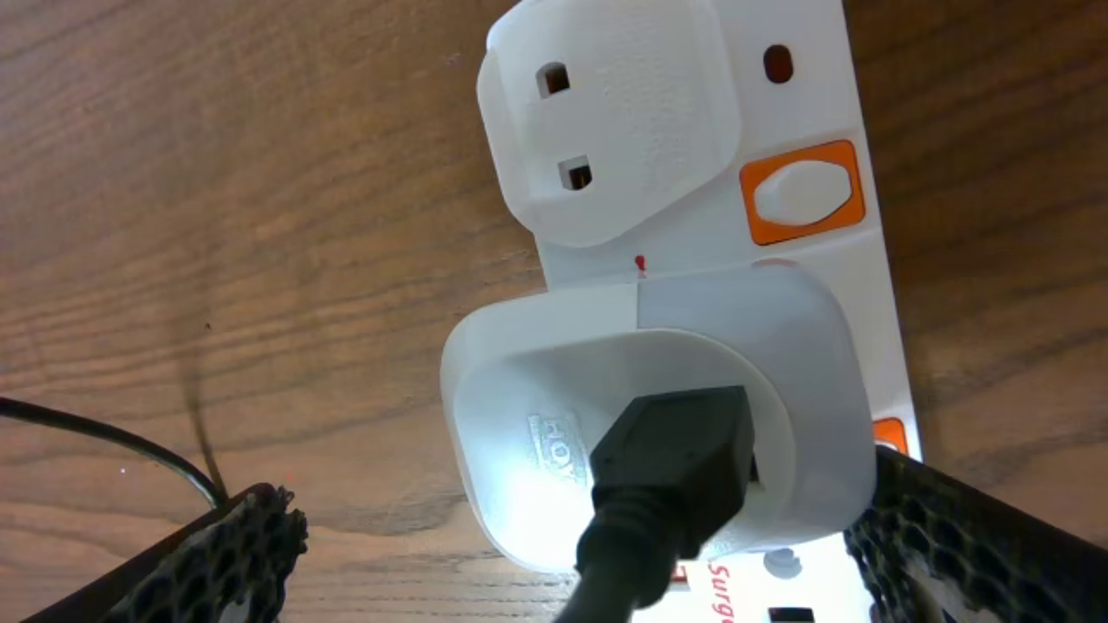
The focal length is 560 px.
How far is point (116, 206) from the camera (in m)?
0.19
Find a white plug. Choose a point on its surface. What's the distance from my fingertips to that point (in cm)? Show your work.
Where the fingertips would meet: at (547, 515), depth: about 9.5 cm
White plug: at (606, 85), depth: about 10.6 cm
Forward = object depth - fingertip depth = 10.6 - 9.5 = 1.1 cm
Right of the fingertips: about 1.1 cm
Down from the fingertips: about -7.7 cm
Distance = sqrt(forward^2 + right^2 + down^2) = sqrt(1.1^2 + 1.1^2 + (-7.7)^2) = 7.9 cm
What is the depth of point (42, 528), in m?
0.24
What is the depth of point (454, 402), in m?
0.10
